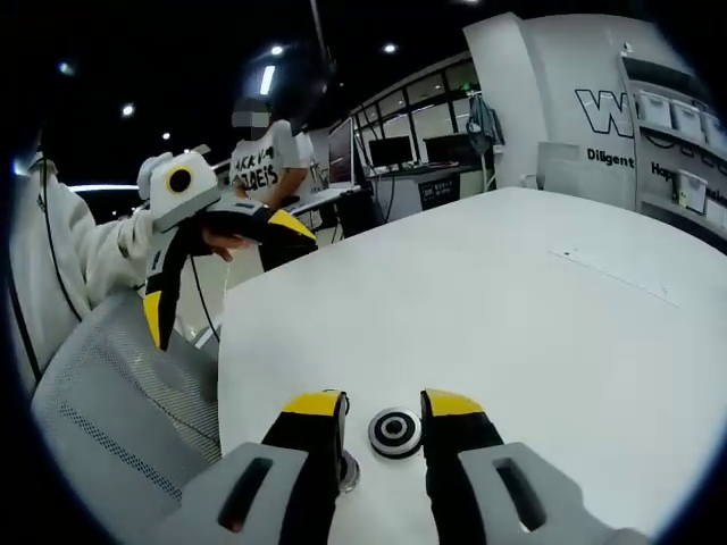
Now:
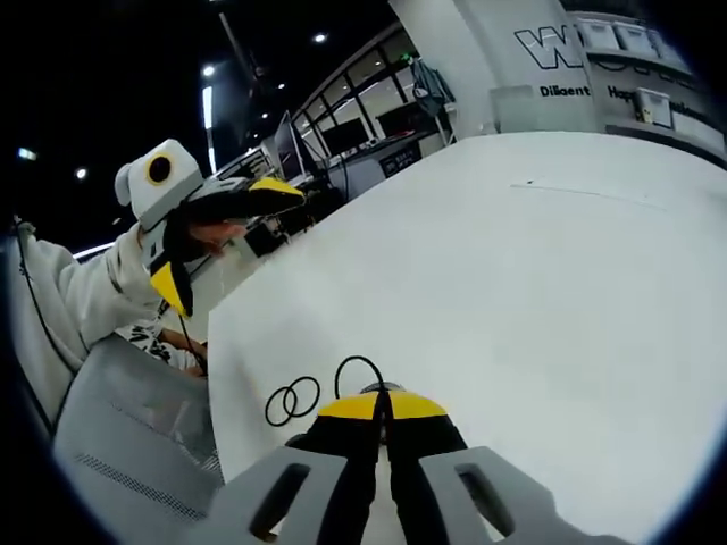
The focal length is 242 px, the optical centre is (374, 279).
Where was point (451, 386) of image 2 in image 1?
hidden
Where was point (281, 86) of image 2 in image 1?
[341, 84]
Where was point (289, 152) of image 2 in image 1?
[342, 156]
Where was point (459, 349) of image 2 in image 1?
[481, 394]
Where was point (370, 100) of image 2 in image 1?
[422, 121]
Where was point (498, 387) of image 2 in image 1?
[508, 433]
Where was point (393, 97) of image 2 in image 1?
[444, 123]
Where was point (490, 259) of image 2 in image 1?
[519, 319]
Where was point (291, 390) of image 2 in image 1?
hidden
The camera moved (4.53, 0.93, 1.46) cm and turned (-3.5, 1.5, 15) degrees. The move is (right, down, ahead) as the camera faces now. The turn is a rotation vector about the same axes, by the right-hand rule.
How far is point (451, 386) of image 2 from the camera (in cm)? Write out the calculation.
Same point in image 1: hidden, so can't triangulate
Depth by eye ≈ 15.1 cm
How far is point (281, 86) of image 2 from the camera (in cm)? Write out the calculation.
Same point in image 1: (341, 84)
Lens distortion: too large to triangulate
Depth by eye ≈ 296.9 cm
